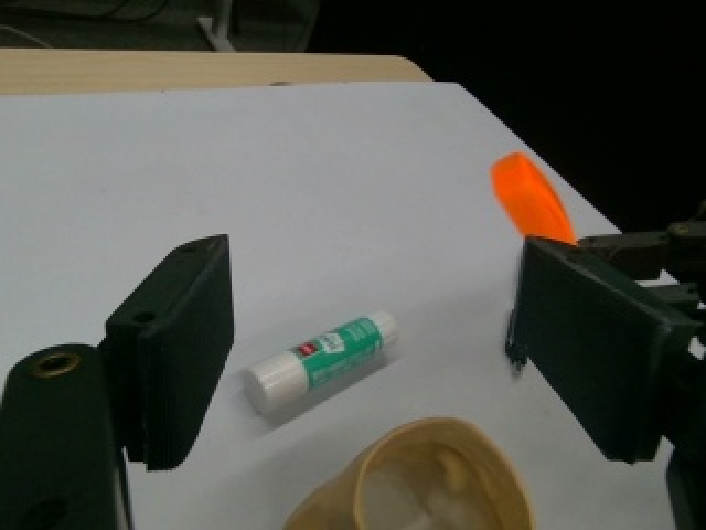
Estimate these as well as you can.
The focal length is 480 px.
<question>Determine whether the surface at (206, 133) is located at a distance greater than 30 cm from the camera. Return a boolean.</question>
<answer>true</answer>
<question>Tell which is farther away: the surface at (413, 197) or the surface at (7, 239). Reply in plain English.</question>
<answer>Farther: the surface at (413, 197)</answer>
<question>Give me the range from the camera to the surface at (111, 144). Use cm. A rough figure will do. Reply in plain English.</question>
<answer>The surface at (111, 144) sits about 35 cm away.</answer>
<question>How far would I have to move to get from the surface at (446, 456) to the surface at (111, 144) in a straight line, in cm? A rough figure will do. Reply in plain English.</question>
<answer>Roughly 31 cm.</answer>
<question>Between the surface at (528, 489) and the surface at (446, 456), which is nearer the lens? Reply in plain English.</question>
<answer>The surface at (446, 456) is closer to the camera.</answer>
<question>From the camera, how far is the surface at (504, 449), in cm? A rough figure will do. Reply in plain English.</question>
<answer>Around 29 cm.</answer>
